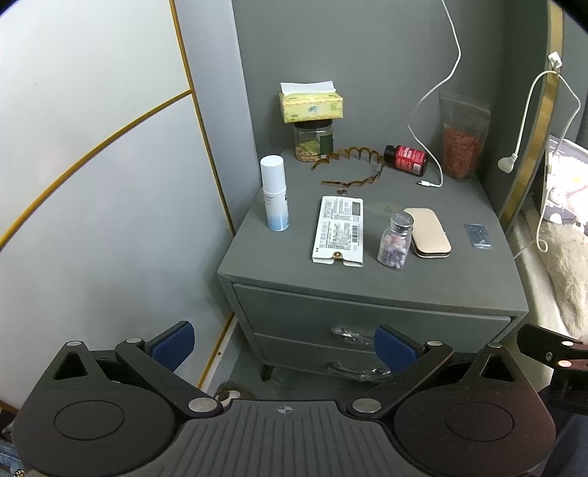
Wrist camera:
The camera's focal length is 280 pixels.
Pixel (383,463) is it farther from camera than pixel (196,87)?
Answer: no
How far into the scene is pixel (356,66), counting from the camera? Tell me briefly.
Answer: Somewhere near 48.1 centimetres.
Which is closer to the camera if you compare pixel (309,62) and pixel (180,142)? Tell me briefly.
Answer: pixel (180,142)
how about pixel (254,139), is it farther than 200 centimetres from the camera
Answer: no
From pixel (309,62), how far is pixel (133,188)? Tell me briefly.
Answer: Estimated: 50.3 centimetres.
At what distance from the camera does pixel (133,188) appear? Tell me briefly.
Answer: 36.4 centimetres.
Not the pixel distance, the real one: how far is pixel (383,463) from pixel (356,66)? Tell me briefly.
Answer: About 69.3 centimetres.
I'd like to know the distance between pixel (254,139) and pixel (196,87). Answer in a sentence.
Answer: The distance is about 30.9 centimetres.
